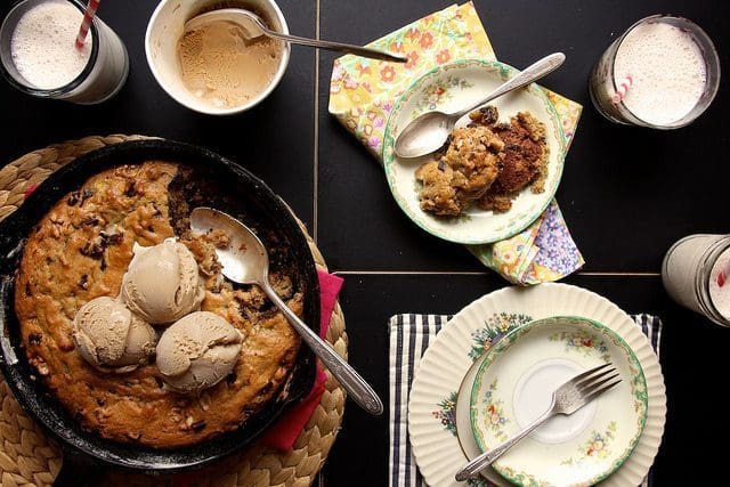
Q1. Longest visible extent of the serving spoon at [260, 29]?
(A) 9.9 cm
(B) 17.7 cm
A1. (B) 17.7 cm

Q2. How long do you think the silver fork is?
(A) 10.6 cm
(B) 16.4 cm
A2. (B) 16.4 cm

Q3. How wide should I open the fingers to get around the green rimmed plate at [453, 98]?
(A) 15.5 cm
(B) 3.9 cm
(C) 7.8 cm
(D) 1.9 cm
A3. (A) 15.5 cm

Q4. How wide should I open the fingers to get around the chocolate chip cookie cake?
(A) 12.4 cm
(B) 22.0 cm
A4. (B) 22.0 cm

